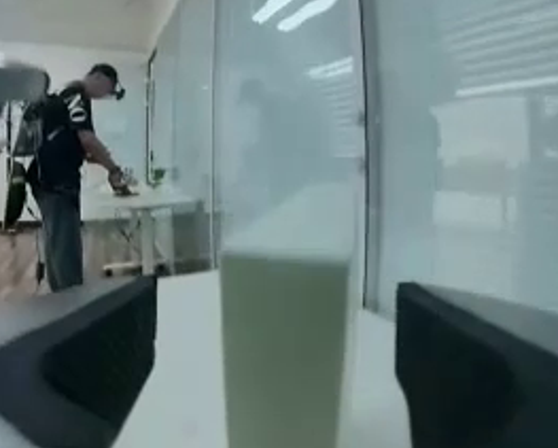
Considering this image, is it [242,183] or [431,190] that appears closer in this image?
[431,190]

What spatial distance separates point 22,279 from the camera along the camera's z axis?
2.44 m

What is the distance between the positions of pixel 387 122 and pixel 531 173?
32.8 centimetres

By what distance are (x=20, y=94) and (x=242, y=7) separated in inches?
52.62

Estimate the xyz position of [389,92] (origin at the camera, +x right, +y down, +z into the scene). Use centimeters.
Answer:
(25.3, -28.3, 65.5)

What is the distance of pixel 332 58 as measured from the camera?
77.3 cm

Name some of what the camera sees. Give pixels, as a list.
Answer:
- slab (289, 432)

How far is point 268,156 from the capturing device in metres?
1.17

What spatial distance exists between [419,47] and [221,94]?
117.6 centimetres

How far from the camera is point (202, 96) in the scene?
1.85m

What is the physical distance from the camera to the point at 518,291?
0.49 meters

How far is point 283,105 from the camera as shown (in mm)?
1026

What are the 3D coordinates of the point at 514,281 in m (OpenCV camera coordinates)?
(0.394, 0.119, 0.497)

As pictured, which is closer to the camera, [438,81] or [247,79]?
[438,81]

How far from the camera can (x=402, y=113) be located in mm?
637

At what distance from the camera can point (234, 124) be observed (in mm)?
1424

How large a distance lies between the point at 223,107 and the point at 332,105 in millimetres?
879

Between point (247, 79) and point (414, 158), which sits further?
point (247, 79)
